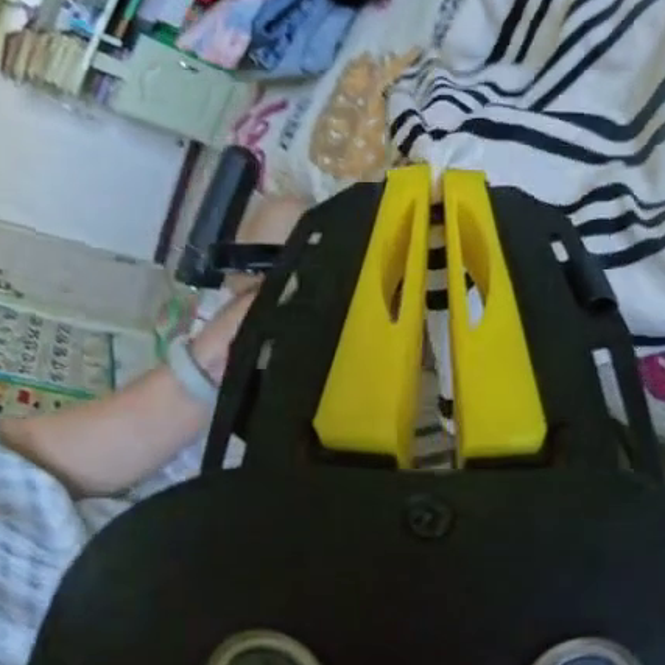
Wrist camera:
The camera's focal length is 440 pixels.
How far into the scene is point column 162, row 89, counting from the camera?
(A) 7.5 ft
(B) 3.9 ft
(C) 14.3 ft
A
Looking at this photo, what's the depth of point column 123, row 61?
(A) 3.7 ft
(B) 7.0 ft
B
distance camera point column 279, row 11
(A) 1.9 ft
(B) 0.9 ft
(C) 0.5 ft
A
